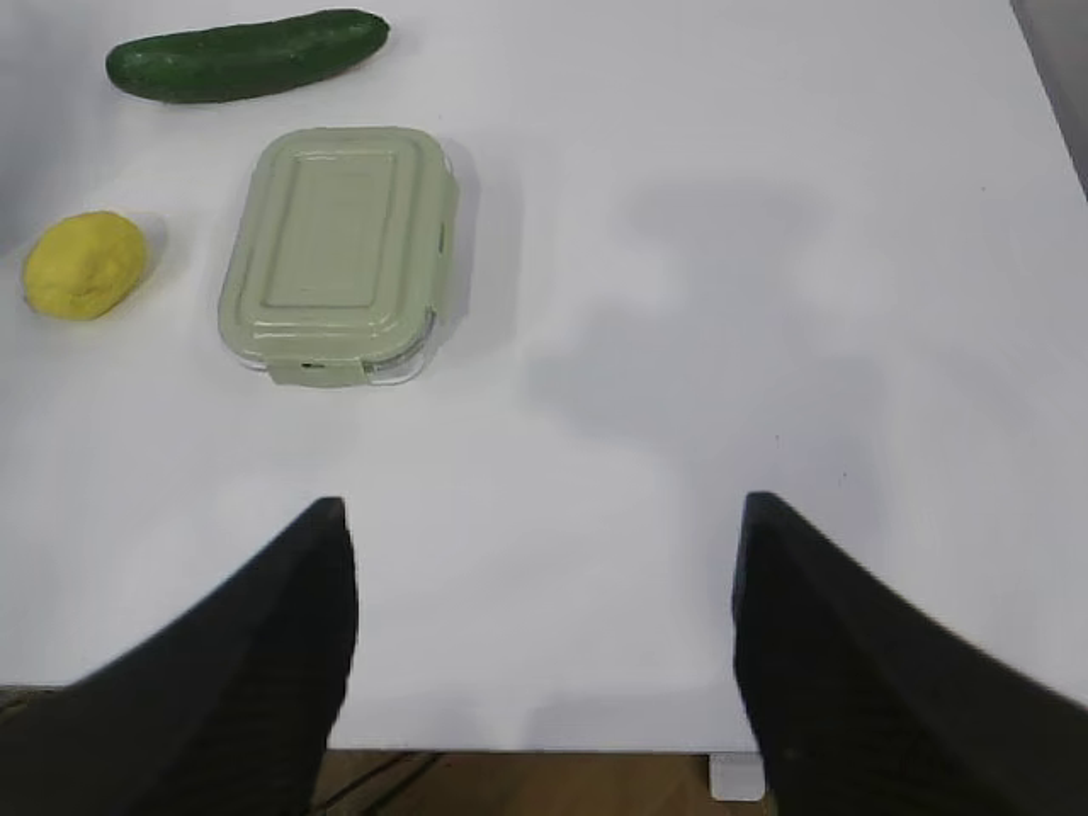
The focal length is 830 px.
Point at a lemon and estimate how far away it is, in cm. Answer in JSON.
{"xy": [89, 259], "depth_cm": 43.5}
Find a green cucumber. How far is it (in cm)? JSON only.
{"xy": [228, 63], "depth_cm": 50.9}
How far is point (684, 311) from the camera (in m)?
0.441
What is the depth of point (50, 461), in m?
0.427
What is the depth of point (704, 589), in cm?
37.7
